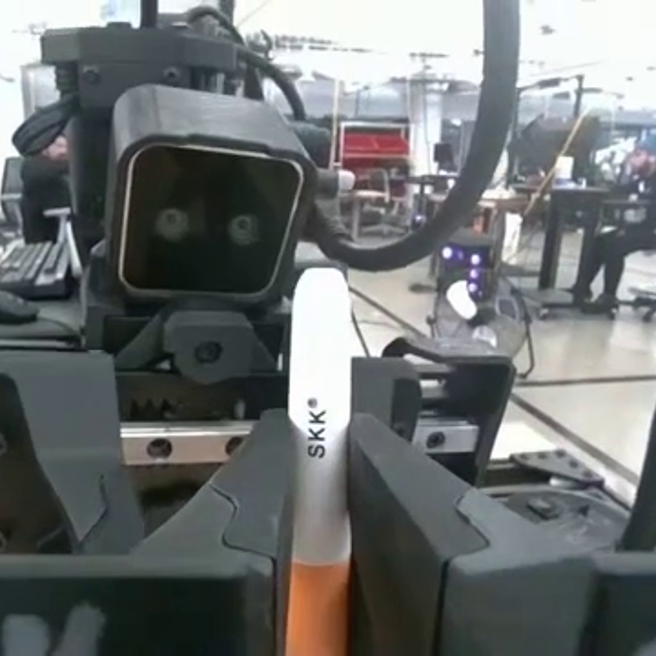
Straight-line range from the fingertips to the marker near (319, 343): 18 mm.
